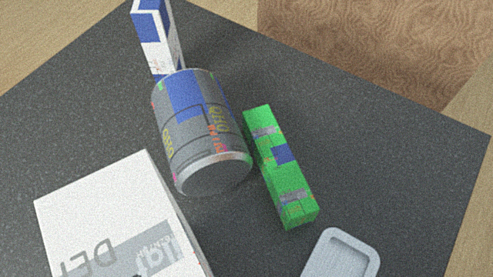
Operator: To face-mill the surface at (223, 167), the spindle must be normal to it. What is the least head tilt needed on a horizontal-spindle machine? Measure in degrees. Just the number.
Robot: 0
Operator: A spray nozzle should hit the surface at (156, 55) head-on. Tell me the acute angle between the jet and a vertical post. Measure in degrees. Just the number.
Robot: 90
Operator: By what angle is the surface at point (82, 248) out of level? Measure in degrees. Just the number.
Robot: 0
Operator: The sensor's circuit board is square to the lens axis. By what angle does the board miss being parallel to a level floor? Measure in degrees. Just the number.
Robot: 31
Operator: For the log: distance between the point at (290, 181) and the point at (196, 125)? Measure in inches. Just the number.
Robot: 4.0
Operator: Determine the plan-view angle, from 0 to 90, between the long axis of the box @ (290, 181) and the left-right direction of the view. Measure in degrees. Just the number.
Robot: 70
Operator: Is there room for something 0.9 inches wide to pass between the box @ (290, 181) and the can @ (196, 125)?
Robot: No
